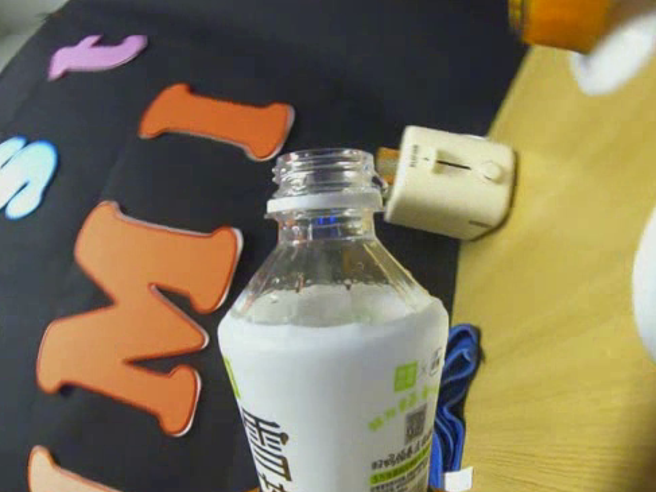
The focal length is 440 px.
depth separation pixel x=169, y=387 to pixel x=100, y=68:
183 mm
camera-to-pixel x=600, y=426 distance:
208 mm
camera-to-pixel x=69, y=236 distance:
678 mm
